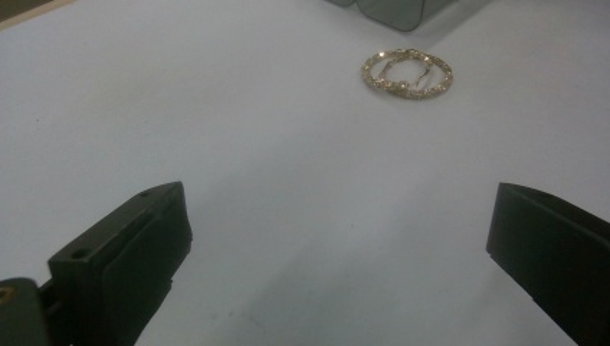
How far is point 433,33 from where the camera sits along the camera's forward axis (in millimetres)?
218

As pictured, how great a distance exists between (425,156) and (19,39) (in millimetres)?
373

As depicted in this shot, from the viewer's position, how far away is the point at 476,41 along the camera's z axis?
8.20 inches

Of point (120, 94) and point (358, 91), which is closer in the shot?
point (358, 91)

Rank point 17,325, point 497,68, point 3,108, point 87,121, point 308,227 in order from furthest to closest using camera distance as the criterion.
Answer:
point 3,108 > point 87,121 > point 497,68 > point 308,227 > point 17,325

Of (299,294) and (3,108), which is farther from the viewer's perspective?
(3,108)

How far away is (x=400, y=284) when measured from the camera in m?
0.128

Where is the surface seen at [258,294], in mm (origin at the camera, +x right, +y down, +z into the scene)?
(-20, 52, 132)

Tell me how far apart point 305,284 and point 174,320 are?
0.187 feet

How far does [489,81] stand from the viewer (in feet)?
0.610

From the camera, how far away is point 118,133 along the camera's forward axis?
0.202 m

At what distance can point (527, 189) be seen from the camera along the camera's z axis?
83 mm

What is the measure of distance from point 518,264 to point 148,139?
0.197m

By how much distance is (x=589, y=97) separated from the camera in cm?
17.0

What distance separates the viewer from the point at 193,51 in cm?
24.6

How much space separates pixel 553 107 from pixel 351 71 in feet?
0.379

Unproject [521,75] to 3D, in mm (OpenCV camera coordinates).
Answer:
(129, -58, 185)
